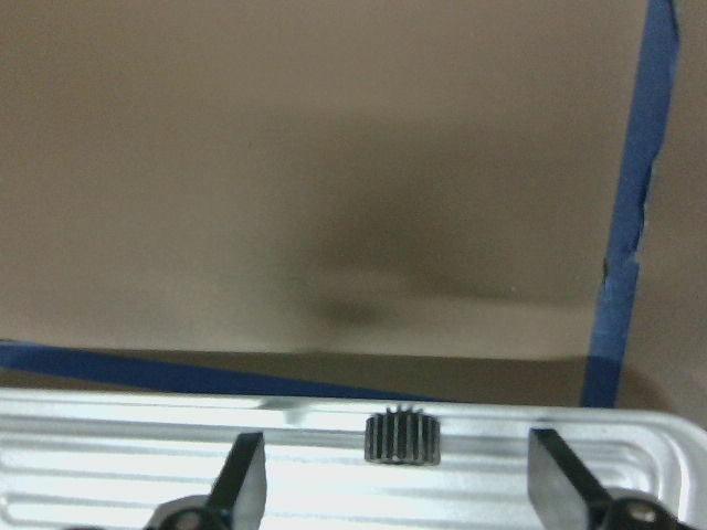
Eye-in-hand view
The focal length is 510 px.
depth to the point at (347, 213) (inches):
6
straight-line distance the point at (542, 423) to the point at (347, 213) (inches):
3
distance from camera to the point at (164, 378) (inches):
7
